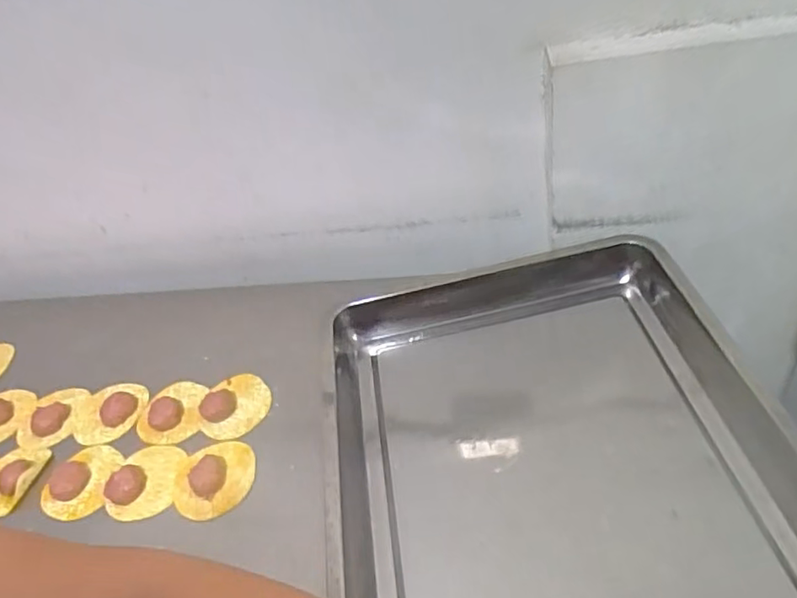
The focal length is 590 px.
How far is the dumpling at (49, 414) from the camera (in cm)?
68.6
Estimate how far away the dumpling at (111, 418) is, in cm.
67.9
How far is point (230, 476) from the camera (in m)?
0.58
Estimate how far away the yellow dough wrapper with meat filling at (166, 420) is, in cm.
66.4
